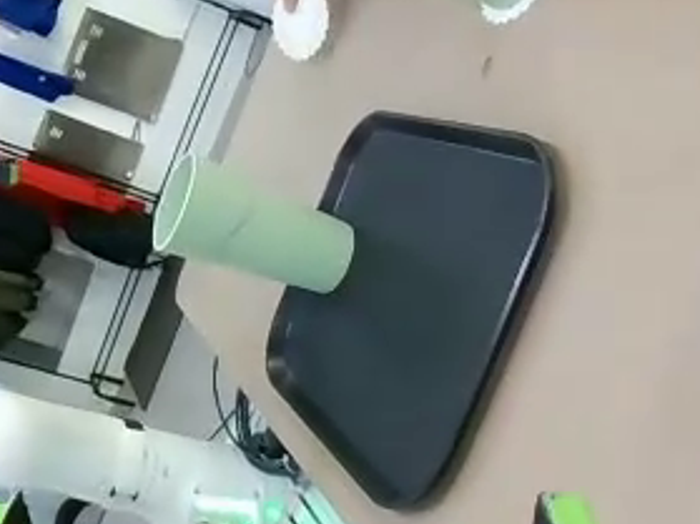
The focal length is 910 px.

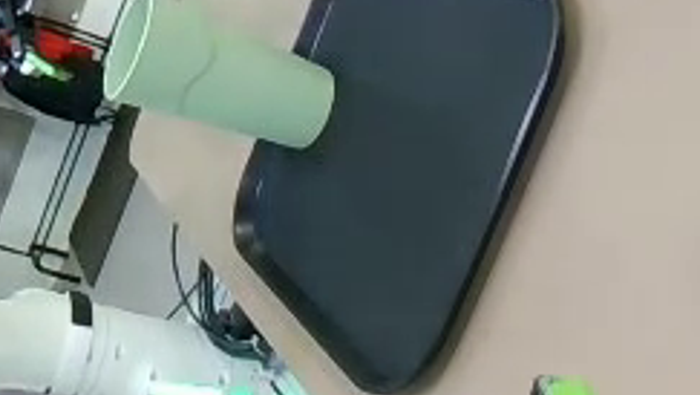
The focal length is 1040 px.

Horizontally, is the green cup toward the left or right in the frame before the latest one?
left
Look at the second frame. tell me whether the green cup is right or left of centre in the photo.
left
